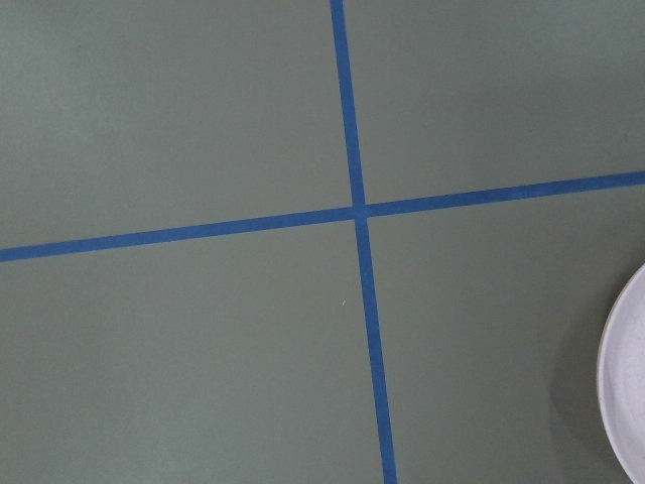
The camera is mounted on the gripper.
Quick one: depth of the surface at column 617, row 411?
33.4 cm

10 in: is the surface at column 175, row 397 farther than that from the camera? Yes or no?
Yes

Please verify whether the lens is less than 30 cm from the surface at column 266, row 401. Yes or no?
No

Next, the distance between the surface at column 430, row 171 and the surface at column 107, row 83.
26.4 cm

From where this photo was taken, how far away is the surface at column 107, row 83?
37.1 cm

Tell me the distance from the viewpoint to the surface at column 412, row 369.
35.4 cm

